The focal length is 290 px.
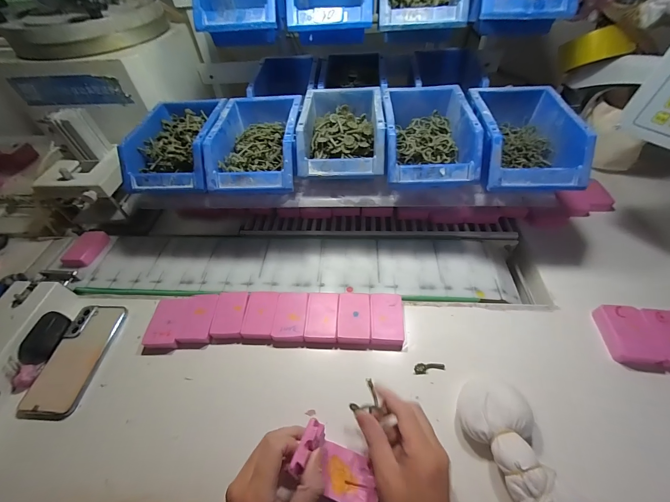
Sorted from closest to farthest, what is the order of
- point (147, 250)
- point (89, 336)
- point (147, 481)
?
1. point (147, 481)
2. point (89, 336)
3. point (147, 250)

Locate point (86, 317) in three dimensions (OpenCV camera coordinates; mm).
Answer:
(-367, 98, 424)

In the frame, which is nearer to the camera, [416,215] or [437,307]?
[437,307]

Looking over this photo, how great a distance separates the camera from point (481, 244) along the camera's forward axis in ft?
1.59

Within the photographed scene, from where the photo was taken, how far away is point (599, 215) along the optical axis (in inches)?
20.08

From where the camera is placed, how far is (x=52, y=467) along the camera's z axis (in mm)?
330

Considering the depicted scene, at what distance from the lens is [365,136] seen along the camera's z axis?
1.408ft

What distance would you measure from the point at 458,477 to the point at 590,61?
0.65 meters

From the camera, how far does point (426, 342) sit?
0.39 meters

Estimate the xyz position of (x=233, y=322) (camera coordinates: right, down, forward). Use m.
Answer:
(-0.141, 0.100, 0.401)

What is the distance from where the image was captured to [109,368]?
38.7 cm

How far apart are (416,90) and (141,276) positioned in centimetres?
53.1

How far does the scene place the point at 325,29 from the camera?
41.7 centimetres

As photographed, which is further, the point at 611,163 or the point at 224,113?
the point at 611,163

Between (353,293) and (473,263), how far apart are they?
19.9cm

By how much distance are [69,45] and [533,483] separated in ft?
2.69

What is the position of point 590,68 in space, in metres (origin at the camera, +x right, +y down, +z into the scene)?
(0.437, -0.313, 0.491)

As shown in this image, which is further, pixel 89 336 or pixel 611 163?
pixel 611 163

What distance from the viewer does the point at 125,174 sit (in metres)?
0.40

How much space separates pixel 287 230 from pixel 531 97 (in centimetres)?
45.2

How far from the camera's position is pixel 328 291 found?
17.02 inches

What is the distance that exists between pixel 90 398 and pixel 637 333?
2.262 ft

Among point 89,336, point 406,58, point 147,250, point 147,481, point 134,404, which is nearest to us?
point 147,481
